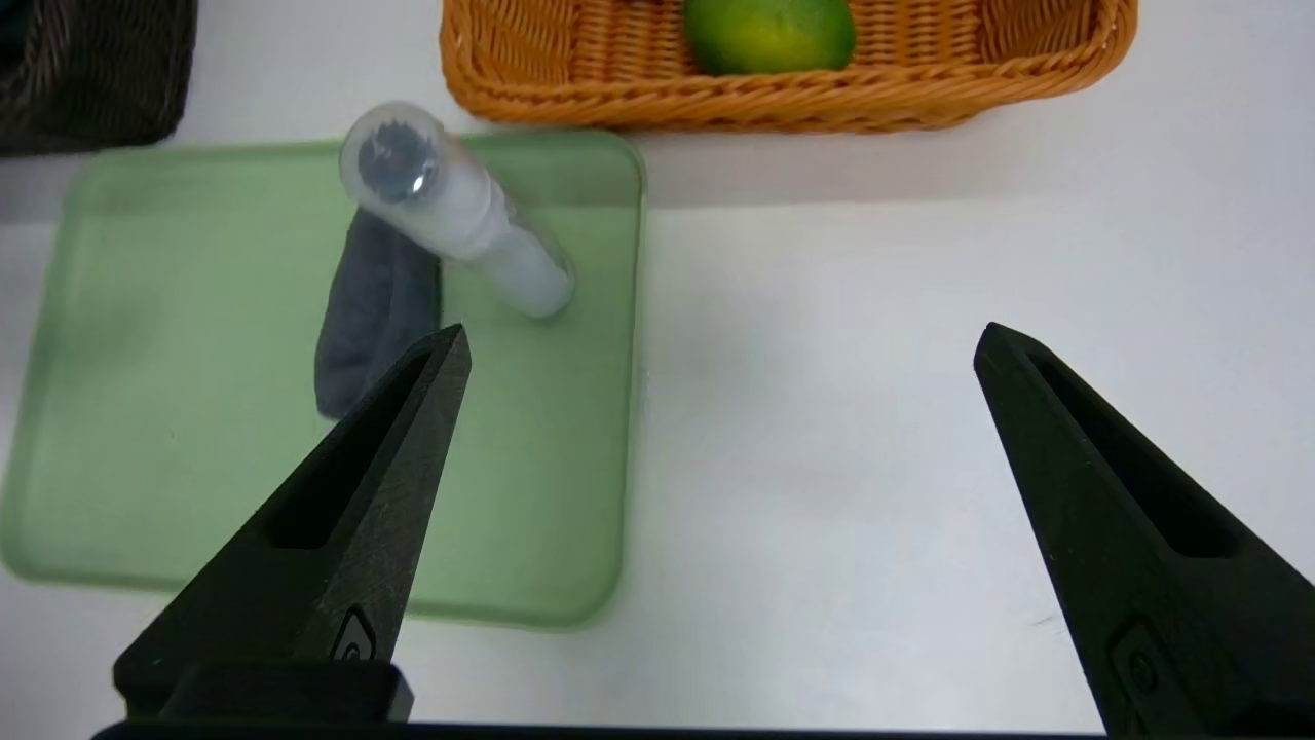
[request] Is the white bottle at 413,176 narrow enough for a parallel gripper with a 6 cm stroke?
[reply] Yep
[request] If we moved the white bottle at 413,176 instead of the camera, which way sideways would it need to go to be horizontally centred in the photo?
[reply] right
[request] Which horizontal direction in the frame leads the shiny green lime at 755,37 to the white bottle at 413,176?
[reply] left
[request] Direction in the image for moving the white bottle at 413,176 to the shiny green lime at 755,37? Answer up or down.
[reply] up
